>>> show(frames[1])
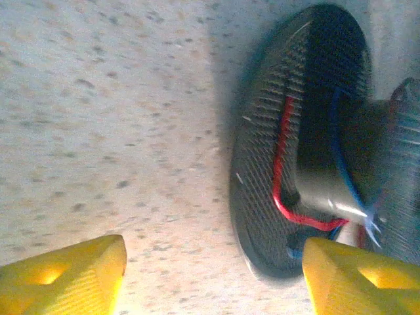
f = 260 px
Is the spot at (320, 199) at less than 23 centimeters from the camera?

yes

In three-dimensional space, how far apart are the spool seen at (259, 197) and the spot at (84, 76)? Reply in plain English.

Straight-line distance, the spool seen at (259, 197) to the spot at (84, 76): 10.8 centimeters.

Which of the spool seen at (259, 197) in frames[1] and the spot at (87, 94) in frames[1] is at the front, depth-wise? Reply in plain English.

In the comparison between the spool seen at (259, 197) in frames[1] and the spot at (87, 94) in frames[1], the closer to the camera is the spot at (87, 94) in frames[1].

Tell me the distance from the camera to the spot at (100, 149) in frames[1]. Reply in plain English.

As far as I can tell, the spot at (100, 149) in frames[1] is 10.0 centimeters from the camera.

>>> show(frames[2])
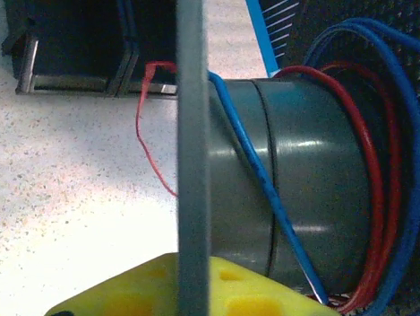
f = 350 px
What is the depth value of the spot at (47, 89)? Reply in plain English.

The range from the camera to the spot at (47, 89) is 36.7 centimeters.

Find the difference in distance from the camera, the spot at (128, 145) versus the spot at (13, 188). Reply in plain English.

The additional distance from the camera to the spot at (128, 145), beyond the spot at (13, 188), is 12.0 centimeters.

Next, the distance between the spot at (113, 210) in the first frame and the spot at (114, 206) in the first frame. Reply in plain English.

The spot at (113, 210) in the first frame and the spot at (114, 206) in the first frame sit about 0.2 centimeters from each other.

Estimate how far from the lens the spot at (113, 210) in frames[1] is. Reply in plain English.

From where the picture was taken, the spot at (113, 210) in frames[1] is about 10.7 centimeters away.

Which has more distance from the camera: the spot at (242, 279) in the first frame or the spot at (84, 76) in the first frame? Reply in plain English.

Of the spot at (84, 76) in the first frame and the spot at (242, 279) in the first frame, the more remote from the camera is the spot at (242, 279) in the first frame.

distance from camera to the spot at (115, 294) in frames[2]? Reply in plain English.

Seen from the camera, the spot at (115, 294) in frames[2] lies at a depth of 7.1 centimeters.

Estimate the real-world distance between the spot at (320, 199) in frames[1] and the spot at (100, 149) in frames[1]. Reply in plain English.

The spot at (100, 149) in frames[1] lies at a distance from the spot at (320, 199) in frames[1] of about 13.4 centimeters.

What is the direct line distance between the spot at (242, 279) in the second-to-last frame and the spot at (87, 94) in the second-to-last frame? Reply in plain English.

A string stretched from the spot at (242, 279) in the second-to-last frame to the spot at (87, 94) in the second-to-last frame would measure 14.5 centimeters.

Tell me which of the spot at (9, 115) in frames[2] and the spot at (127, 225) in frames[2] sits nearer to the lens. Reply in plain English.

Of the spot at (9, 115) in frames[2] and the spot at (127, 225) in frames[2], the lower depth value goes to the spot at (9, 115) in frames[2].

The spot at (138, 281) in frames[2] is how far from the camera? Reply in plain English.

As far as I can tell, the spot at (138, 281) in frames[2] is 7.6 centimeters from the camera.

